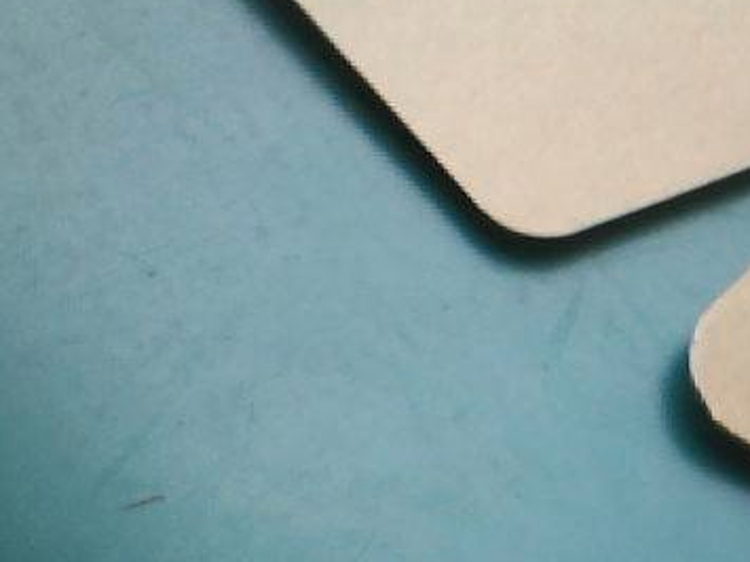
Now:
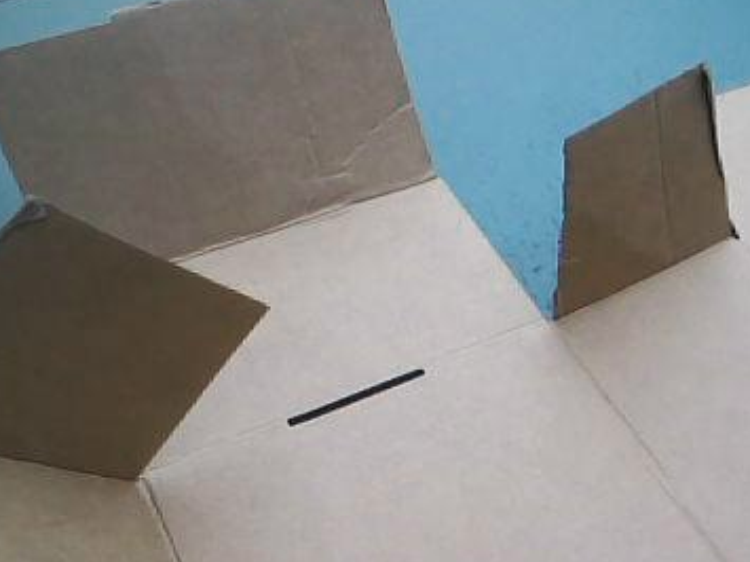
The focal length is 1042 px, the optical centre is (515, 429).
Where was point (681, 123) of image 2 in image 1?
out of view
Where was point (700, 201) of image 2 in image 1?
out of view
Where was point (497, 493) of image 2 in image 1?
out of view
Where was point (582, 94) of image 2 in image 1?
out of view
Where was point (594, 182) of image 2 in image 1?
out of view
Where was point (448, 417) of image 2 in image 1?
out of view
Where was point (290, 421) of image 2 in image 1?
out of view
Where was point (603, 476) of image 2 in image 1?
out of view
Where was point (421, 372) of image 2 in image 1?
out of view
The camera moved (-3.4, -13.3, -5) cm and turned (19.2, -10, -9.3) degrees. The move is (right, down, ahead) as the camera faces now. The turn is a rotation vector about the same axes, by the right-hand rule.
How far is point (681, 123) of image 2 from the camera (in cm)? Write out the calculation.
Same point in image 1: out of view, so can't triangulate
Depth by eye ≈ 42.2 cm
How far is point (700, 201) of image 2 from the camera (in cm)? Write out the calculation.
Same point in image 1: out of view, so can't triangulate
Depth by eye ≈ 45.6 cm
